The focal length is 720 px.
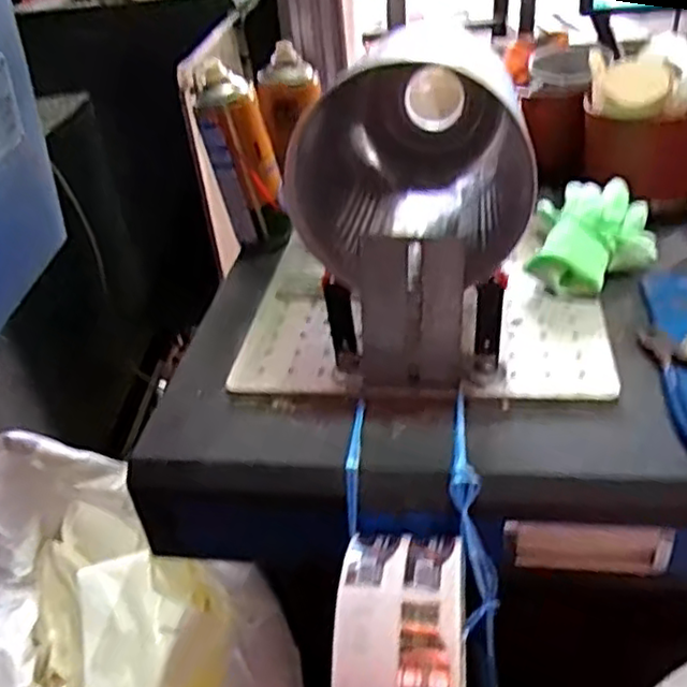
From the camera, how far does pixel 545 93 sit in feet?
2.495

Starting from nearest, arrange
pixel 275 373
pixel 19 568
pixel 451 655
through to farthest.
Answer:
pixel 451 655, pixel 275 373, pixel 19 568

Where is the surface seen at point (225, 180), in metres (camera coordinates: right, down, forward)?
(-0.112, -0.155, 0.691)

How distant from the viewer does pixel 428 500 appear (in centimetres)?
49.4

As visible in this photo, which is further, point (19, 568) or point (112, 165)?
point (112, 165)

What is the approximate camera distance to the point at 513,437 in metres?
0.499

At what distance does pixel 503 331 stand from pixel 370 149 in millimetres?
221

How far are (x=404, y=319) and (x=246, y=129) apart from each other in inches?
11.32

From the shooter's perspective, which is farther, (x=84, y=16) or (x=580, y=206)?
(x=84, y=16)

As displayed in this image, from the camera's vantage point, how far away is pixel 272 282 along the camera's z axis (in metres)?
0.687

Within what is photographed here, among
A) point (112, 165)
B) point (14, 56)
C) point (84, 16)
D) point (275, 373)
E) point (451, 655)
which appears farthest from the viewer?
point (112, 165)

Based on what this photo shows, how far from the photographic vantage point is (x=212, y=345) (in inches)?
24.26

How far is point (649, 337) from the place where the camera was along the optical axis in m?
0.568

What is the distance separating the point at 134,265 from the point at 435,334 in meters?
1.219

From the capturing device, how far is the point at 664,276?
646 millimetres

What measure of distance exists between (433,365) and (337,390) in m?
0.076

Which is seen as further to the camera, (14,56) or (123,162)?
(123,162)

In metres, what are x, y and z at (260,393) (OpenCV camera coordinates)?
(-0.065, 0.039, 0.562)

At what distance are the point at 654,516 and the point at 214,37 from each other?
1.059m

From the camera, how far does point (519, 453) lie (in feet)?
1.603

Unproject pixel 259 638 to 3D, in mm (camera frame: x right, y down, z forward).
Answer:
(-80, 280, 686)

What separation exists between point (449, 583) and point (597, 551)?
0.129 metres

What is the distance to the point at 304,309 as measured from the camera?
2.118 ft
